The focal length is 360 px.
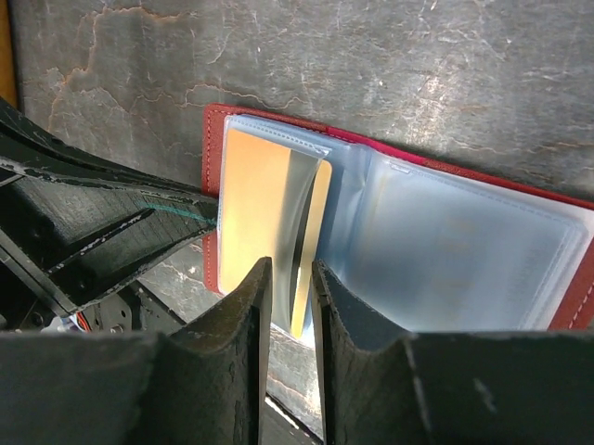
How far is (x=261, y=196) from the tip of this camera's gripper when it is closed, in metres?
0.03

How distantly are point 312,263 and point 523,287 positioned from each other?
2.79 inches

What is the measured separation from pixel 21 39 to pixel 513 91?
343mm

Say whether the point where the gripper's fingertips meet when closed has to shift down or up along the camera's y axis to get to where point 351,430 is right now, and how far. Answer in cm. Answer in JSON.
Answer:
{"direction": "down", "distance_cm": 2.0}

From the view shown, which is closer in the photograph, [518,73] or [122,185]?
[518,73]

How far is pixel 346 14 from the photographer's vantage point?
13.0 centimetres

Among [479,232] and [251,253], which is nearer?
[479,232]

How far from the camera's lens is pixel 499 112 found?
4.34 inches

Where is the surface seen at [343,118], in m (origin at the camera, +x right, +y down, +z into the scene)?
(0.019, -0.041, 0.141)

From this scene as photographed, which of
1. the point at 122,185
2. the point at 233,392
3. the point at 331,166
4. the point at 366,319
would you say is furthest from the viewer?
the point at 122,185

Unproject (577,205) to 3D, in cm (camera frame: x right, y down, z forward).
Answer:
(8.2, -0.5, 10.4)

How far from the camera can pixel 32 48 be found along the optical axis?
0.28 metres

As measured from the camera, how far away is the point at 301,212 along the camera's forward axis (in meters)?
0.15

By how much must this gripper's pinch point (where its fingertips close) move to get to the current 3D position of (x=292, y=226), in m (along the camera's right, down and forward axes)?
(0.001, -0.016, 0.002)

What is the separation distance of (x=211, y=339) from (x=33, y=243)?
0.402 ft

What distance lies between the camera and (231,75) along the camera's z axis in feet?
0.55

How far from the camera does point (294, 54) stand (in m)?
0.15

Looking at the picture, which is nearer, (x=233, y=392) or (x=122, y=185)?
(x=233, y=392)

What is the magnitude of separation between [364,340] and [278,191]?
0.09 meters

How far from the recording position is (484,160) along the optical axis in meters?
0.12

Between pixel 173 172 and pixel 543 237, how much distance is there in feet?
0.60

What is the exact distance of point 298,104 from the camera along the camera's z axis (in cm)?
15.1

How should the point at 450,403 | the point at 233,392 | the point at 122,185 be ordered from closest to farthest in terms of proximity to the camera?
the point at 450,403, the point at 233,392, the point at 122,185

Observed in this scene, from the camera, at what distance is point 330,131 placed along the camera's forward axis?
144 millimetres

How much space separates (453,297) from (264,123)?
0.10m

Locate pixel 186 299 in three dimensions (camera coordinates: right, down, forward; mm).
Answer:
(-73, 51, 243)

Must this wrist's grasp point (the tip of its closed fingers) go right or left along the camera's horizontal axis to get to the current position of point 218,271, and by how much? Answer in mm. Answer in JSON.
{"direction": "left", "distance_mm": 40}
